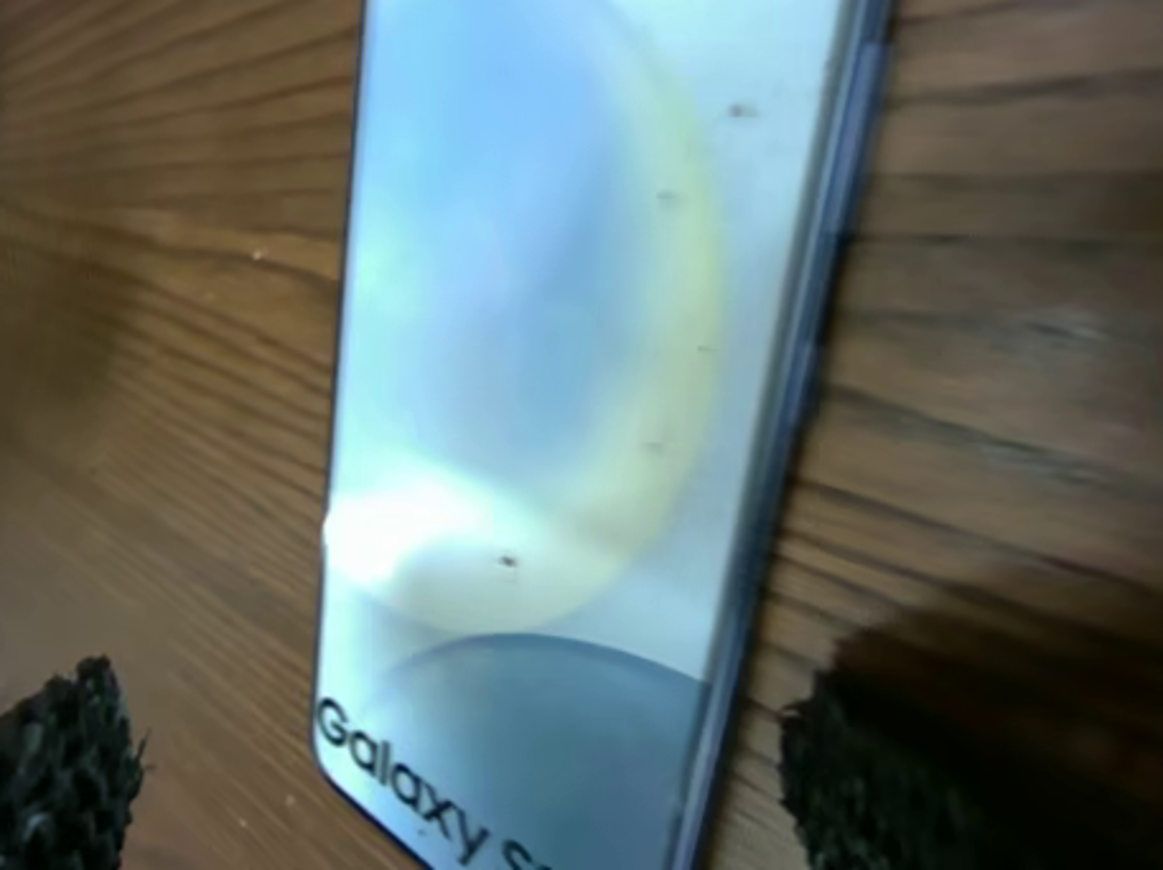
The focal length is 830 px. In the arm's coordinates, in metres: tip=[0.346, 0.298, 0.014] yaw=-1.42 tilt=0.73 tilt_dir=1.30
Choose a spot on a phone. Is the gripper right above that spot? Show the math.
Phone: pixel (614, 97)
Where the gripper would land: (589, 646)
Offset right in the image ≈ 0.004 m
Offset up in the image ≈ 0.070 m
Image right, in the arm's axes = (cos(yaw), sin(yaw)) = (cos(-1.42), sin(-1.42)) = (0.150, -0.989)
Image up, in the arm's axes = (-sin(yaw), cos(yaw)) = (0.989, 0.150)
Move = offset right * image right + offset up * image up = 0.004 * (0.150, -0.989) + 0.070 * (0.989, 0.150) = (0.070, 0.007) m
Goal = tip + move = (0.346, 0.298) + (0.070, 0.007) = (0.416, 0.305) m
Distance to move = sqrt(0.070^2 + 0.007^2) = 0.070 m
Lined up (within 0.02 m)? 0.070 >= 0.02, so no
